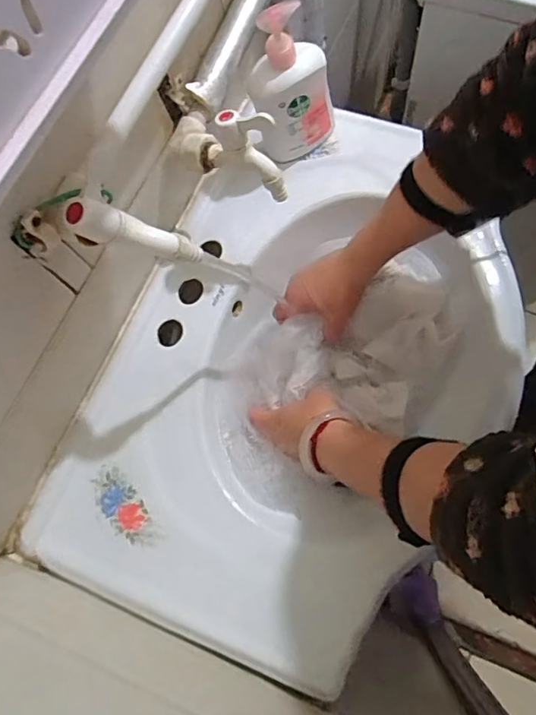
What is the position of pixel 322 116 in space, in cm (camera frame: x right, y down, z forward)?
(6.7, -29.3, 59.6)

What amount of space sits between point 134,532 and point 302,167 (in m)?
0.456

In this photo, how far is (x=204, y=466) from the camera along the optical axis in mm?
583

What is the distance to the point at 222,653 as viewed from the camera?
0.527 metres

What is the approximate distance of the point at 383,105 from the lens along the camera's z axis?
1.644 m

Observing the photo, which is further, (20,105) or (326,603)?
(326,603)

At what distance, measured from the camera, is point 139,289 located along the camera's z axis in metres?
0.616

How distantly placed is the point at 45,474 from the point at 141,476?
0.325ft

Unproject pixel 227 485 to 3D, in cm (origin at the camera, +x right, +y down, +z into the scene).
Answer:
(-3.9, 12.9, 57.9)

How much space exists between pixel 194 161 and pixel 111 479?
341mm

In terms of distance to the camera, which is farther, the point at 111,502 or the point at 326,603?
the point at 111,502

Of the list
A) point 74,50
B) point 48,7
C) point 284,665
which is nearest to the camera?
point 48,7

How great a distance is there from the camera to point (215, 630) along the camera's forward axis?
52.9 centimetres

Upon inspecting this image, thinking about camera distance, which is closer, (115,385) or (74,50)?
(74,50)

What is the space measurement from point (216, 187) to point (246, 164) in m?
0.158

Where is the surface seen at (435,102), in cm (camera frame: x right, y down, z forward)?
(27.3, -41.5, 77.7)

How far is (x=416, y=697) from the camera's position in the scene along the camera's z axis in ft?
2.383

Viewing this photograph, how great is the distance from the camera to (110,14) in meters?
0.227

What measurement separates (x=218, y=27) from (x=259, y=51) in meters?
0.051

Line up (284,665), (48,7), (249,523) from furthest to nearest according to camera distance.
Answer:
1. (249,523)
2. (284,665)
3. (48,7)

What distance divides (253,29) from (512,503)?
0.530m

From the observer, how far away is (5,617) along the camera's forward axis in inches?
17.82

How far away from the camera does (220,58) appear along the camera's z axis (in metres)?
0.531
